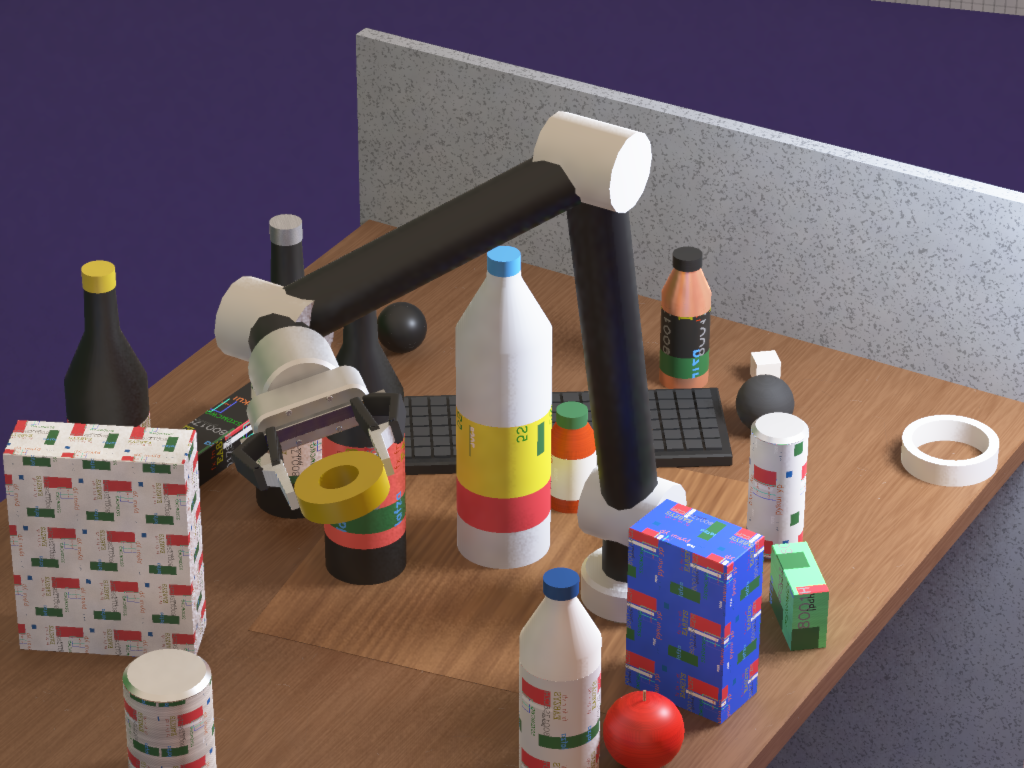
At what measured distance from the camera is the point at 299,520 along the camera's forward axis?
3.22 m

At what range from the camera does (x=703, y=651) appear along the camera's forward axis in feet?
9.57

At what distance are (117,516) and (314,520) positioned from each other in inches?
17.16

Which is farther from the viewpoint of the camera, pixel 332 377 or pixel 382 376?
pixel 382 376

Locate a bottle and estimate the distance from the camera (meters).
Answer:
[685, 323], 3.388 meters

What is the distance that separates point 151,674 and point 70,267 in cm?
229.8

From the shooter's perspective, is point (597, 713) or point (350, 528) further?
point (350, 528)

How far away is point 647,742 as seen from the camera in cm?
285.0

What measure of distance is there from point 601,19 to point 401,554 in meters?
2.80

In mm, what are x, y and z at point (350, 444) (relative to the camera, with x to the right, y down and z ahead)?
(-146, 55, 3050)

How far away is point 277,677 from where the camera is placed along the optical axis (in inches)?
118.25

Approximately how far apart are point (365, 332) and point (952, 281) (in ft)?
2.25

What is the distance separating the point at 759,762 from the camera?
9.579ft

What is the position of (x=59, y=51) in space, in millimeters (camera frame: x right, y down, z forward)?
(-763, -561, 5697)

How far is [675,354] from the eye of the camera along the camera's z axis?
3.41 meters

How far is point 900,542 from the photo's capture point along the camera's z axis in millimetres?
3192

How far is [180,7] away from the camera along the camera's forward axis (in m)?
5.85

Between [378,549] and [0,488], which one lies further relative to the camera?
[0,488]
